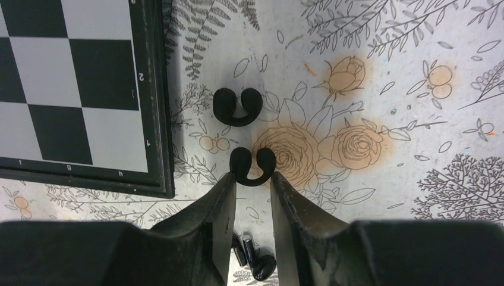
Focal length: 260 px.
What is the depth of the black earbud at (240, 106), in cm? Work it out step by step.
Real size ≈ 2.6 cm
Opposite edges: (212, 106), (261, 107)
Size in the image = sqrt((261 - 212)^2 + (107 - 106)^2) = 49 px
Distance from the camera = focal length * real size / size in the image = 260 * 2.6 / 49 = 13.8 cm
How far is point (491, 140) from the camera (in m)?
0.130
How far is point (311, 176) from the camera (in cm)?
15.3
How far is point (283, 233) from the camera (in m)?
0.083
